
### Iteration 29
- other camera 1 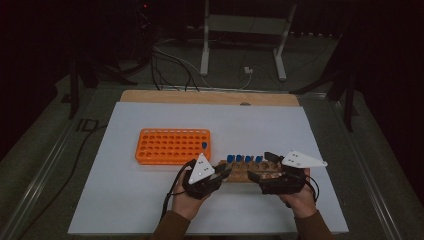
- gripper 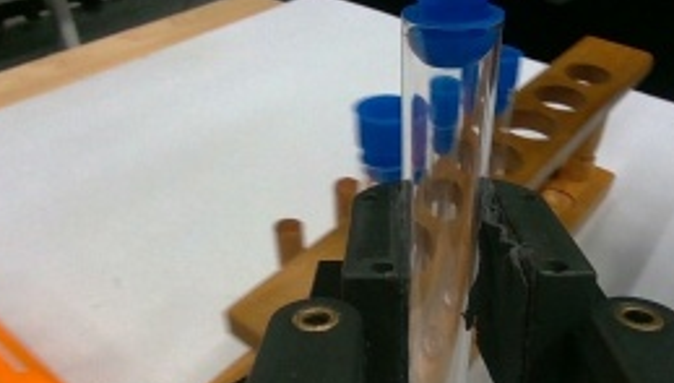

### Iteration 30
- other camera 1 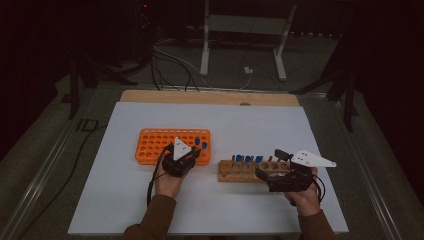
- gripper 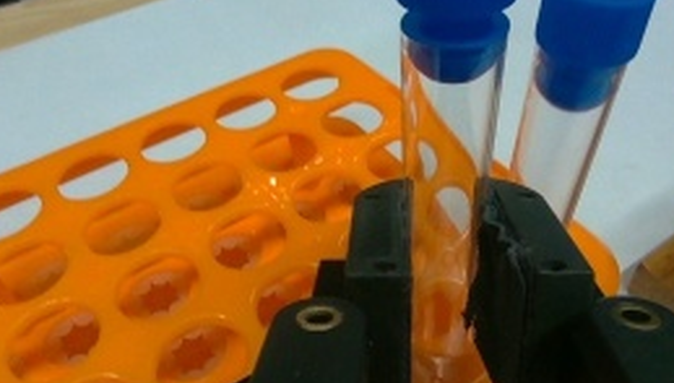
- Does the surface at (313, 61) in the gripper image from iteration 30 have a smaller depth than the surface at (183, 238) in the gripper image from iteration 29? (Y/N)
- Y.
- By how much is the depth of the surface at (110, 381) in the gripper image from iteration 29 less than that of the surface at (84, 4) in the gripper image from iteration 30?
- 6.0 inches.

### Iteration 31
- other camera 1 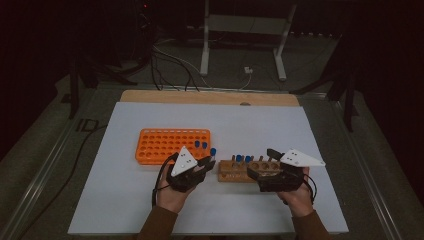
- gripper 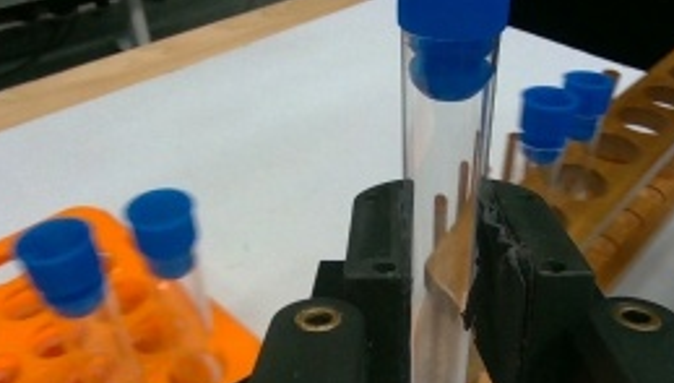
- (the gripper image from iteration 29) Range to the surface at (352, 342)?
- 2.6 inches.
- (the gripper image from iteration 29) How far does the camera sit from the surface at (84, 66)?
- 19.5 inches.
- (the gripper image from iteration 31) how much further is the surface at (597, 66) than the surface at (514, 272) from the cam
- 15.3 inches.
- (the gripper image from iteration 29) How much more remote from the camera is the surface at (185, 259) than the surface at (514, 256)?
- 8.1 inches.
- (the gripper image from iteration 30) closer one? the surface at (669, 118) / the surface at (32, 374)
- The surface at (32, 374).
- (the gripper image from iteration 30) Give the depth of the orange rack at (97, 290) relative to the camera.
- 5.1 inches.
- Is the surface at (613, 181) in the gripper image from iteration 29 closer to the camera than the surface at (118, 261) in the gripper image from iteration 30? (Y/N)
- N.
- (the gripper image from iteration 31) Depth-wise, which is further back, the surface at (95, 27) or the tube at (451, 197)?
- The surface at (95, 27).
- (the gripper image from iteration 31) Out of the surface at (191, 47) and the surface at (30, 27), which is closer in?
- The surface at (191, 47).
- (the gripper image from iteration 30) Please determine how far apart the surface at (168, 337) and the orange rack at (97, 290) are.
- 0.9 inches.
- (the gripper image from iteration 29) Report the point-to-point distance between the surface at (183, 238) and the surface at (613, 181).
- 9.3 inches.
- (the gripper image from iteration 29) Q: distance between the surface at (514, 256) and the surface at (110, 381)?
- 7.9 inches.
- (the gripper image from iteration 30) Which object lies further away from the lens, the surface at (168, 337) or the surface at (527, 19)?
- The surface at (527, 19).
